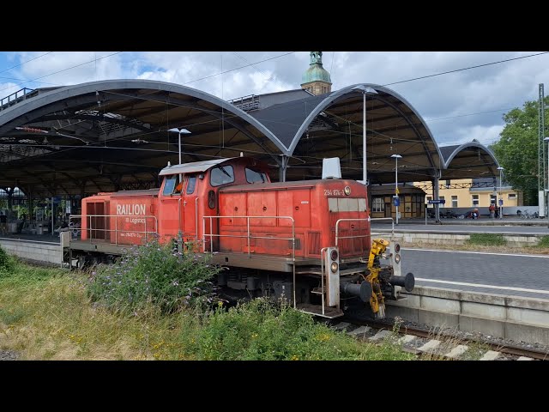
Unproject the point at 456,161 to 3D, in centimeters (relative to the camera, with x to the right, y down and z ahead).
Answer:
(2124, -515, 4866)

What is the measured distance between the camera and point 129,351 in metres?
5.41

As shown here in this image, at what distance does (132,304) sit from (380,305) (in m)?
4.63

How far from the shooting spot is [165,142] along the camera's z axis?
95.4 ft

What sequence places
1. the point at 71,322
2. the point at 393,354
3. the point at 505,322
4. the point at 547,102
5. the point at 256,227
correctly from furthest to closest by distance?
the point at 547,102, the point at 256,227, the point at 505,322, the point at 71,322, the point at 393,354

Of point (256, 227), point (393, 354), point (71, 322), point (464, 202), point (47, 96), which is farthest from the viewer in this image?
point (464, 202)

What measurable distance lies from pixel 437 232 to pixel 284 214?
14.4 metres

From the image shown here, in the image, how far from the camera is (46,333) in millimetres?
6207

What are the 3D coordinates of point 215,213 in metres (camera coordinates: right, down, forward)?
(-1.40, 0.17, 9.94)

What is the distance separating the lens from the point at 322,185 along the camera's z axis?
8195mm

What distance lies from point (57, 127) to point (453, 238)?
23.1 metres

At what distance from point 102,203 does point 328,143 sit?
27938mm

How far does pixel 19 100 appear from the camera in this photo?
2081 centimetres

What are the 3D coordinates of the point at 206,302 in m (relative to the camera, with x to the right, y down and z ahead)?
(-1.28, 1.81, 7.82)

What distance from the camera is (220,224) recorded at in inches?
398

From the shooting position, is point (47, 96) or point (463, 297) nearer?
point (463, 297)

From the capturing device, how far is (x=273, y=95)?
2160 inches

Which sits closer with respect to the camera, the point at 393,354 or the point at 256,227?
the point at 393,354

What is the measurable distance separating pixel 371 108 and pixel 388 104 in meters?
1.40

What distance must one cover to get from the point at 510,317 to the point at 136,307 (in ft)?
22.4

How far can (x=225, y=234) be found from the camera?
9.99 meters

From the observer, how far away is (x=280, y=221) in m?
8.88

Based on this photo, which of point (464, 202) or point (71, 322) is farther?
point (464, 202)
